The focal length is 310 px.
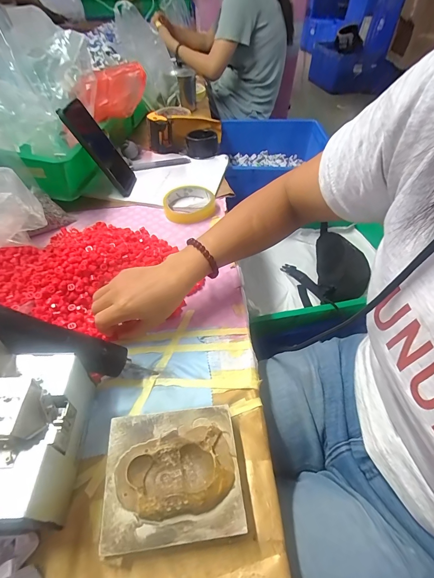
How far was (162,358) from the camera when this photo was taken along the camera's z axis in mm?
365

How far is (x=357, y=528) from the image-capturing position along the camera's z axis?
0.303m

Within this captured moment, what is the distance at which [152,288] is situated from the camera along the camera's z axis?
343 mm

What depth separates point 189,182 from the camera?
751 millimetres

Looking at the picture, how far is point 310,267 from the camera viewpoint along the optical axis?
3.081ft

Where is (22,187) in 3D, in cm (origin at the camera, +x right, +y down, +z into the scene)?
(-26.5, -13.9, 41.7)

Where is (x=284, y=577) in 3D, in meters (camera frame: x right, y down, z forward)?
(0.054, 0.229, 0.242)

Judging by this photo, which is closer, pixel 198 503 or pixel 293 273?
pixel 198 503

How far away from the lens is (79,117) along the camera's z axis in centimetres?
58.9

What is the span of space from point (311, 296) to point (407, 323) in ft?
2.111

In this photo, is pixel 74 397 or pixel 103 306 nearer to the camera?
pixel 74 397

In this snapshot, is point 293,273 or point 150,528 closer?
point 150,528

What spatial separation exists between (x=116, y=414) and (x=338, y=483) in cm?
26.8

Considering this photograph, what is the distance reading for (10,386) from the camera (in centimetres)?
23.9

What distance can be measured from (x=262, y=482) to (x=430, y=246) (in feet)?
0.805

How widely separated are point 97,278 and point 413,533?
0.458m

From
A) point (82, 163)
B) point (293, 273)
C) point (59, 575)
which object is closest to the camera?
point (59, 575)

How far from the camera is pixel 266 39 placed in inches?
54.42

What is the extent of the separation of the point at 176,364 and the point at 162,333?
0.156 ft

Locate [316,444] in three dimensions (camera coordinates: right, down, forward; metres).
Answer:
(0.125, 0.196, 0.383)

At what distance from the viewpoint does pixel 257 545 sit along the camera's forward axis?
25.6 centimetres

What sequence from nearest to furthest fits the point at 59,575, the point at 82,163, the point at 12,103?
the point at 59,575 → the point at 12,103 → the point at 82,163

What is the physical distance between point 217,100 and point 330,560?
64.57 inches
